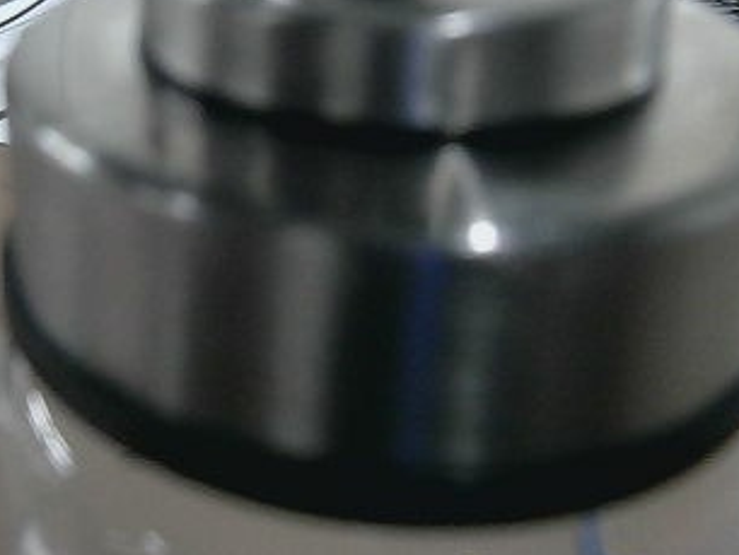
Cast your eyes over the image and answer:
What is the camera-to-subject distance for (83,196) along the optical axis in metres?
0.296

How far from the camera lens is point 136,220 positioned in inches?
11.23

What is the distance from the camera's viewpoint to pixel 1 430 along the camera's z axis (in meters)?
0.402

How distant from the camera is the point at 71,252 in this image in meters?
0.300

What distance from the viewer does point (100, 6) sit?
0.393 meters

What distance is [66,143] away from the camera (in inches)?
12.04

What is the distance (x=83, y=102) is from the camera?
0.327 metres

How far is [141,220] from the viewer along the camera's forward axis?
0.285 m
